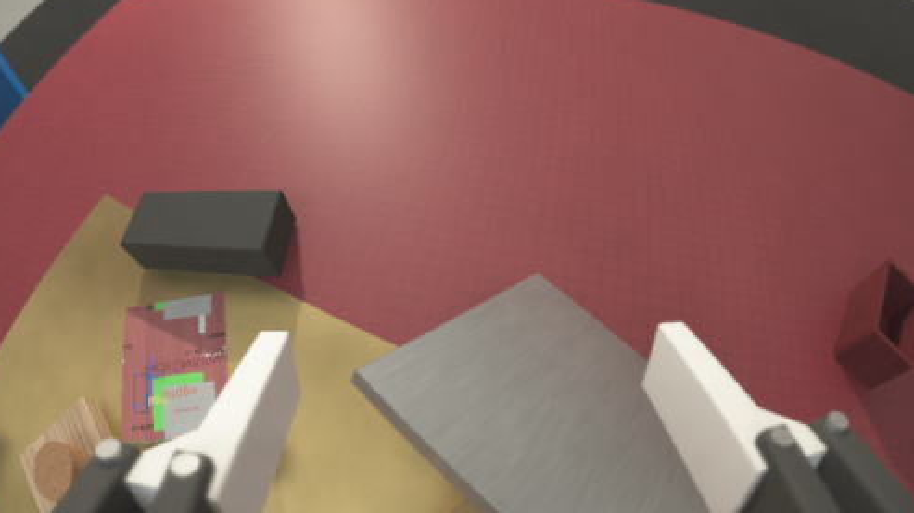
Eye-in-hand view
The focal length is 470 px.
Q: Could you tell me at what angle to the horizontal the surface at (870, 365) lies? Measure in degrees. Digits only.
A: 90
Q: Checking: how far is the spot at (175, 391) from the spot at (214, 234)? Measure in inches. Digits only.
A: 4.5
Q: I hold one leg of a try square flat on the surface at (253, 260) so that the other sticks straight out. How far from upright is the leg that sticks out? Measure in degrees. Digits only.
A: 89
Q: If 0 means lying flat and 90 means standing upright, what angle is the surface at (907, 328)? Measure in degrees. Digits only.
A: 90
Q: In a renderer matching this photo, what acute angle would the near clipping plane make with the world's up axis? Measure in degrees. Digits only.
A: 60
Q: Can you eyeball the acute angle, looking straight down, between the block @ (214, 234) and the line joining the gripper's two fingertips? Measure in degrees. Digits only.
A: 5
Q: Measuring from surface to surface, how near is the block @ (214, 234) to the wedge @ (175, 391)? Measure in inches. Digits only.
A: 0.6
